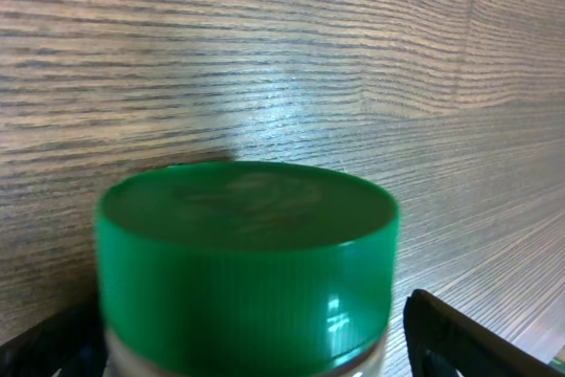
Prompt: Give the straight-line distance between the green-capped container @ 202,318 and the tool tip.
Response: 39 mm

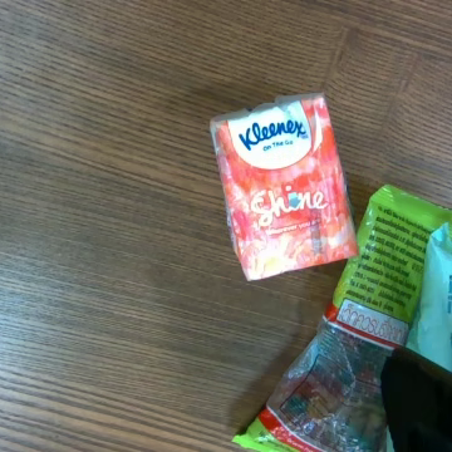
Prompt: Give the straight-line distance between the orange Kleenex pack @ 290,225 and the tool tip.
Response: 104 mm

